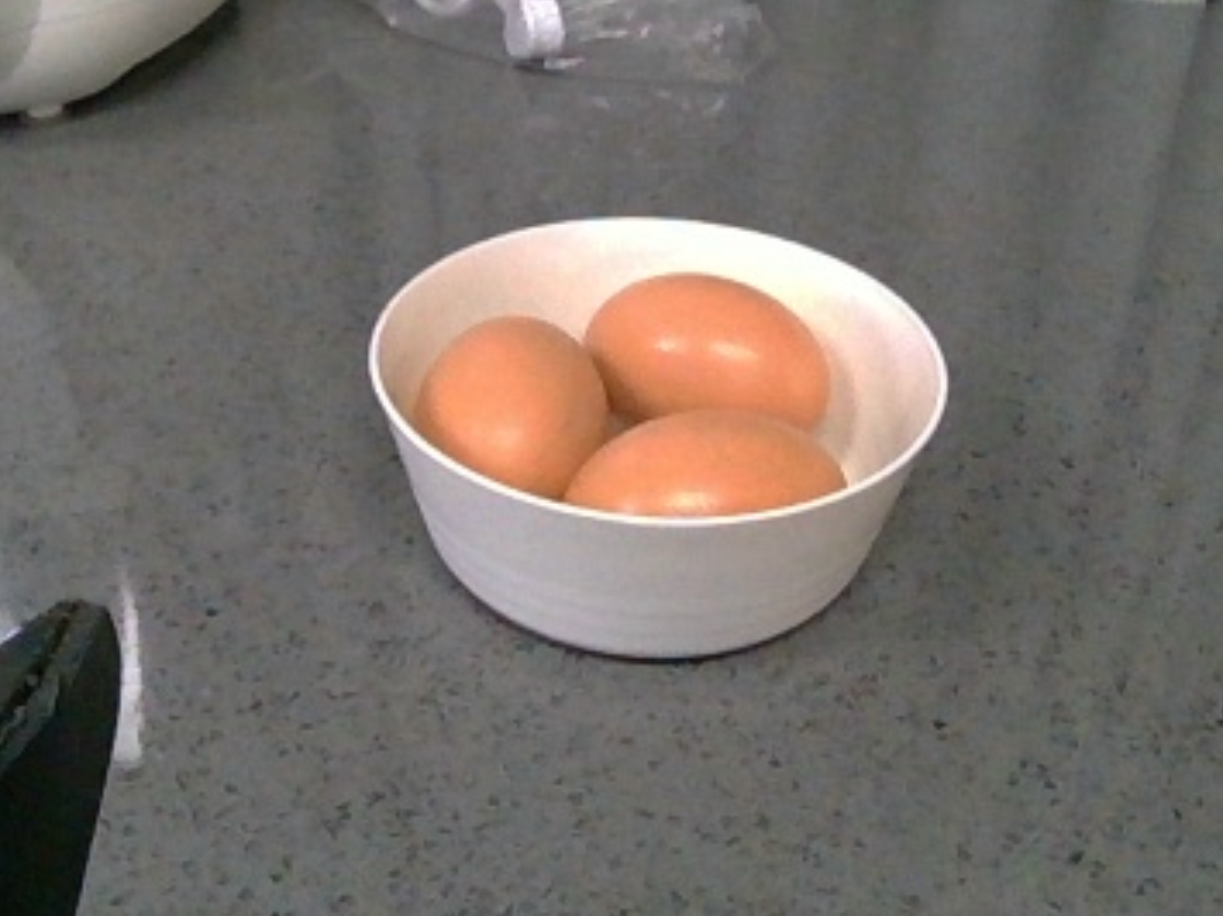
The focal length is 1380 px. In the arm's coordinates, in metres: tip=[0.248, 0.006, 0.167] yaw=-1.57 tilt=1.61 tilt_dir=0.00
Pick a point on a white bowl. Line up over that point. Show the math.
White bowl: pixel (618, 583)
Going straight down, the gripper lands: below the picture
Gap right in the picture ~ 0.004 m
Gap up in the picture ~ 0.124 m
Picture right, in the arm's axes = (cos(yaw), sin(yaw)) = (cos(-1.57), sin(-1.57)) = (0.001, -1.000)
Picture up, in the arm's axes = (-sin(yaw), cos(yaw)) = (1.000, 0.001)
Move = gap right * picture right + gap up * picture up = 0.004 * (0.001, -1.000) + 0.124 * (1.000, 0.001) = (0.124, -0.004) m
Goal = tip + move = (0.248, 0.006) + (0.124, -0.004) = (0.372, 0.002) m
Length of the move = sqrt(0.124**2 + (-0.004)**2) = 0.124 m
Lined up before the move (within 0.02 m)? 0.124 >= 0.02, so no
